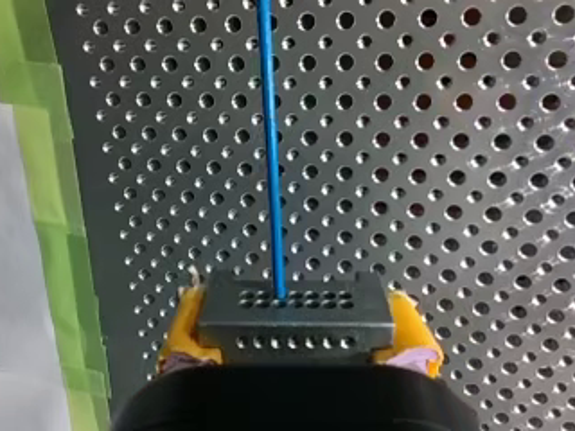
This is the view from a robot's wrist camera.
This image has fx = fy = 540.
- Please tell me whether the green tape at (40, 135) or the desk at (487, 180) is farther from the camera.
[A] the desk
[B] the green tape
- B
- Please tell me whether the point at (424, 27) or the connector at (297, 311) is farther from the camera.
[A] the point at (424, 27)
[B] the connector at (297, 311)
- A
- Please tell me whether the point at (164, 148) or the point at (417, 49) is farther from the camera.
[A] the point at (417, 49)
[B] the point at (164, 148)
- B
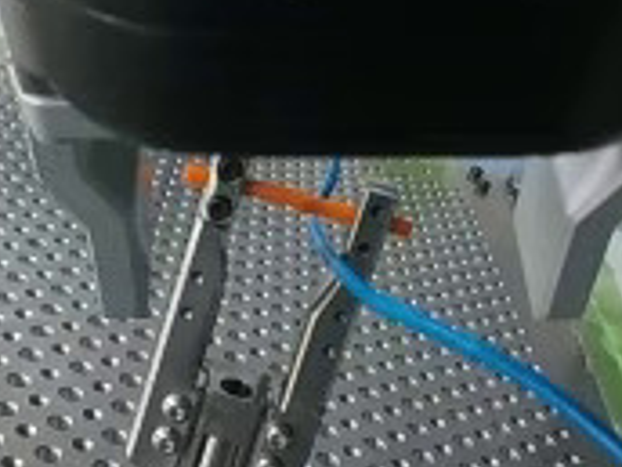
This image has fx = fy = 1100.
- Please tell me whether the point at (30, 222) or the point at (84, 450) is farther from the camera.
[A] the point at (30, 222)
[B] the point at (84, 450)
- A
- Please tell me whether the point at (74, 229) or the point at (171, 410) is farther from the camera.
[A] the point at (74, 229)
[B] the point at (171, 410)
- A
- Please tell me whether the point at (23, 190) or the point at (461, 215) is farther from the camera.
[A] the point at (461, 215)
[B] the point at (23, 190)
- A
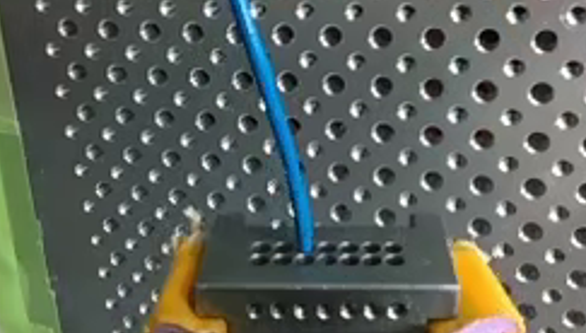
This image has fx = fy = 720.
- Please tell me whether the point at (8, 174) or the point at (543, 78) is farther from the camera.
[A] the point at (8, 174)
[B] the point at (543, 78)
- A
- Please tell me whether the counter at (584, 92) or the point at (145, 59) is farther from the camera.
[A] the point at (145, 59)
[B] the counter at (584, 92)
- A
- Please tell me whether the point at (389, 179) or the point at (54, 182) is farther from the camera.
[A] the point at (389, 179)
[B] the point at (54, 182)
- B
